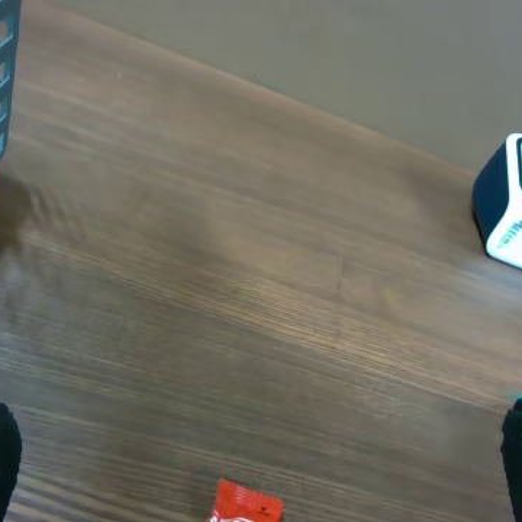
Question: Can you tell me how I should move the hand, sideways, vertically and forward or back, to get to the red packet?
[A] left 8 mm, up 121 mm, forward 75 mm
[B] left 8 mm, down 121 mm, forward 75 mm
Answer: [B] left 8 mm, down 121 mm, forward 75 mm

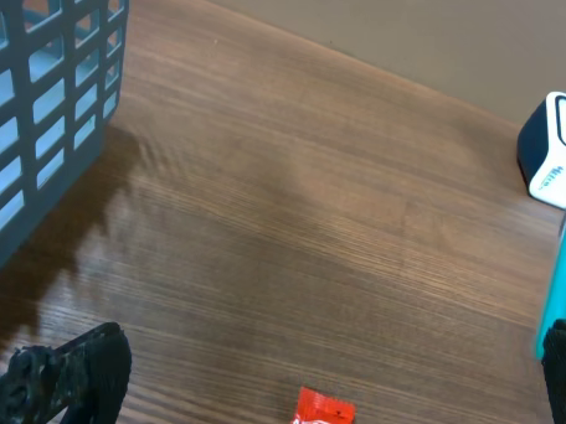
Question: Can you tell me how I should move the hand, sideways, vertically and forward or back, to get to the basket at pixel (32, 29)?
[A] right 121 mm, down 64 mm, forward 101 mm
[B] left 121 mm, down 64 mm, forward 101 mm
[C] right 121 mm, up 64 mm, forward 101 mm
[D] left 121 mm, up 64 mm, forward 101 mm
Answer: [D] left 121 mm, up 64 mm, forward 101 mm

